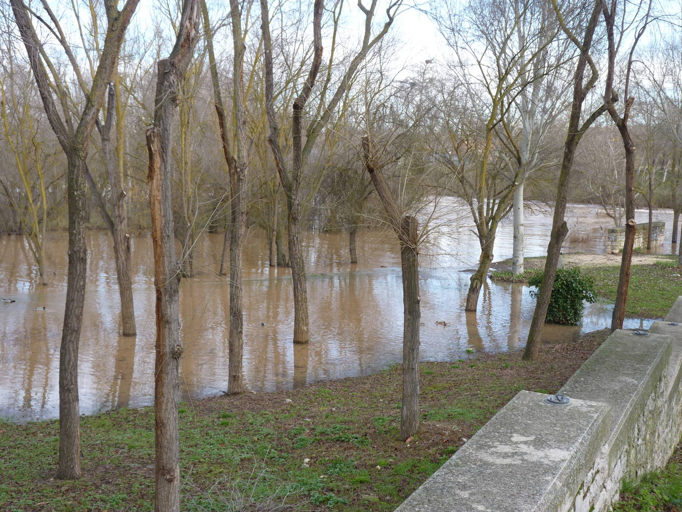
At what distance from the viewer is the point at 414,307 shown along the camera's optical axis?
551 cm

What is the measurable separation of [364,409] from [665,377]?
3247 mm

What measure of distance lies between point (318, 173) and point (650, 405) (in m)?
16.3

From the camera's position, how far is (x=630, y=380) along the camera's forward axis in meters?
4.49

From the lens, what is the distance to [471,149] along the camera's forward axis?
860cm

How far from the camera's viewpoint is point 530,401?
3883 millimetres

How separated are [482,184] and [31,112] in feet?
56.3

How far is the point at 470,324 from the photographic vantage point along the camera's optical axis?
1307 cm

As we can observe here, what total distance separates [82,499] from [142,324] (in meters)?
8.84

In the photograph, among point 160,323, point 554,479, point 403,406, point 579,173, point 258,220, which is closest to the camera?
point 554,479

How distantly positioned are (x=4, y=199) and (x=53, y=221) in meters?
2.77

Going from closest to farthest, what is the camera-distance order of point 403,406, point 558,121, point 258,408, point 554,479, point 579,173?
point 554,479 < point 403,406 < point 258,408 < point 558,121 < point 579,173

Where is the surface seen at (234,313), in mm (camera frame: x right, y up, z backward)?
(-1573, -844, -8266)

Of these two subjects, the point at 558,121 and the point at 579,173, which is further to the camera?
the point at 579,173

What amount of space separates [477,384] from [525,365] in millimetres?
1367

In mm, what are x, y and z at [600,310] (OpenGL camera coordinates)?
(6424, -1338, -13828)

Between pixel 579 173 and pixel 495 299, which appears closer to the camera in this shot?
pixel 495 299

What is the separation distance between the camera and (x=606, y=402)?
3.97 metres

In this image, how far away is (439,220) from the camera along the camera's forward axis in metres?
6.11

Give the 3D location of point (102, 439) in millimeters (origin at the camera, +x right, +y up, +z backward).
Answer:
(-2623, -2015, -6152)

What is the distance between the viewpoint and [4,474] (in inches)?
198

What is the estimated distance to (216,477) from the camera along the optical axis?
485 centimetres

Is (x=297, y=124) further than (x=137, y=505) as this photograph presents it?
Yes
